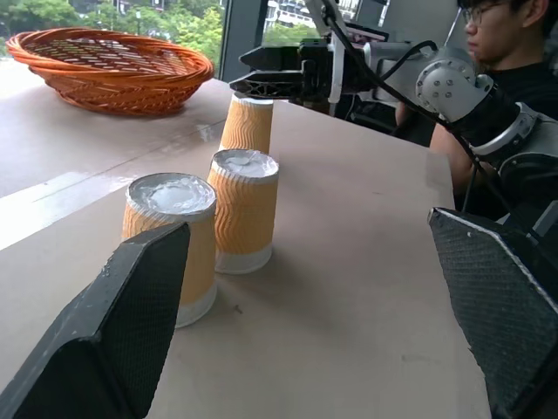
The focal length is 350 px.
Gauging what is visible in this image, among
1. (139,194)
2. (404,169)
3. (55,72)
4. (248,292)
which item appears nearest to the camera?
(139,194)

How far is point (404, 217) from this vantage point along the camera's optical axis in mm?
406

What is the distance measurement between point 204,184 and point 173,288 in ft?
0.48

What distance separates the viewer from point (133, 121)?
477 millimetres

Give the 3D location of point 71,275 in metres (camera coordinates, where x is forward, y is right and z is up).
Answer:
(0.241, -0.147, -0.045)

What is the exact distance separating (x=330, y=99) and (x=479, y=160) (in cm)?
19.1

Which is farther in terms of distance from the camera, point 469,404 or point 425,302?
point 425,302

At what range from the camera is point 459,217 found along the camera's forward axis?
88 millimetres

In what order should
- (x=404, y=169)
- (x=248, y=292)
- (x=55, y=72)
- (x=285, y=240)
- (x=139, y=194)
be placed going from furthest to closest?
(x=404, y=169), (x=55, y=72), (x=285, y=240), (x=248, y=292), (x=139, y=194)

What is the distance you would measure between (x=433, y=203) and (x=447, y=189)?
7.9cm

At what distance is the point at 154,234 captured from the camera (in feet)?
0.28

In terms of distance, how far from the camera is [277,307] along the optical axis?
10.19 inches

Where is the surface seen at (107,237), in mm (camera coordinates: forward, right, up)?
(280, -140, -22)

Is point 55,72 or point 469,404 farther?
point 55,72

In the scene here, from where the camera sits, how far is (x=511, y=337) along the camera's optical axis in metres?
0.07

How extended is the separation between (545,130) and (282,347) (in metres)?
0.35

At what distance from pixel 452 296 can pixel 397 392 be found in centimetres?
16.0

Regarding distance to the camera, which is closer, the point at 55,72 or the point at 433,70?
the point at 433,70

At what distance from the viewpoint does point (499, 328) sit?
0.07 meters

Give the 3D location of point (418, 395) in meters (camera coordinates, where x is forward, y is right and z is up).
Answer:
(0.219, 0.089, -0.119)

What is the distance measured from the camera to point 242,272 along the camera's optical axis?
28.1cm

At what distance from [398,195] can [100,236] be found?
35.6 centimetres

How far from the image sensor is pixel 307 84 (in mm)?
345
